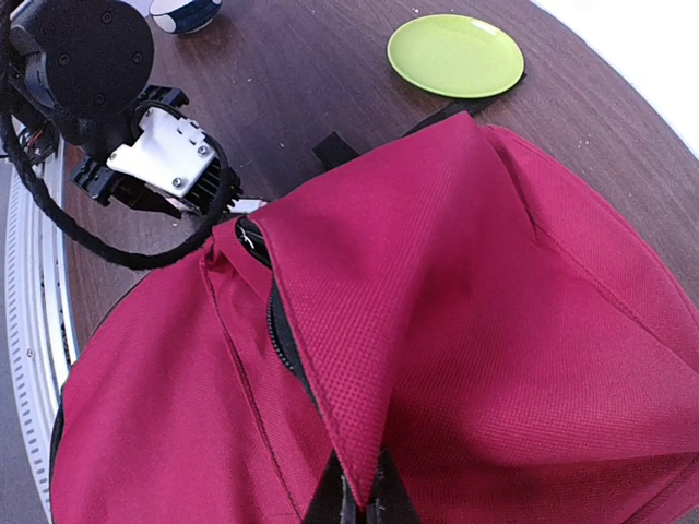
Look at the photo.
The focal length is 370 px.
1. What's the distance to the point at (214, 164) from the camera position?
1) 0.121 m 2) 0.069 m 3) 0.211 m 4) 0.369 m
3)
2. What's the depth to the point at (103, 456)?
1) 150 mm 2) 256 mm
1)
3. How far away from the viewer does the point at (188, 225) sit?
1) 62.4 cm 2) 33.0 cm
2)
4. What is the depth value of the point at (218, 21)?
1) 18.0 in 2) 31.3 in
1)
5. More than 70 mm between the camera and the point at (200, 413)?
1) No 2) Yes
2)
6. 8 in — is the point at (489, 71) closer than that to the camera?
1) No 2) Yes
1)
